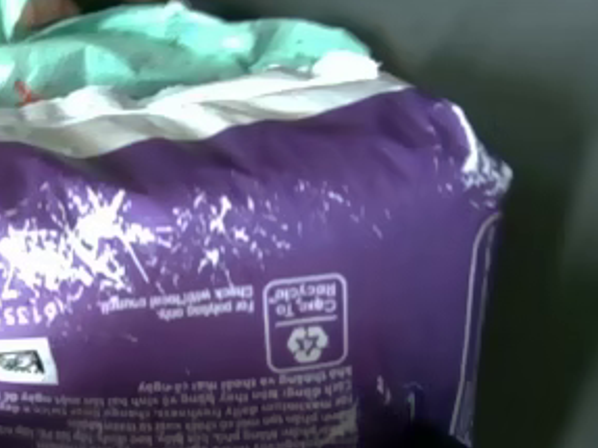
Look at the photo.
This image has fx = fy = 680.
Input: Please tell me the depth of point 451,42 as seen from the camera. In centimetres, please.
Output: 15.2
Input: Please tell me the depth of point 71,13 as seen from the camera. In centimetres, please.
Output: 13.5
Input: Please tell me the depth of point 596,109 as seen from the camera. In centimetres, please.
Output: 15.5
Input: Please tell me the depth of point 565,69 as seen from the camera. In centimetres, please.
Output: 15.4
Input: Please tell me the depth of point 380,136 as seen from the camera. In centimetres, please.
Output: 8.9
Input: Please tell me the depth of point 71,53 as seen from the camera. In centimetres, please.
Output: 11.7
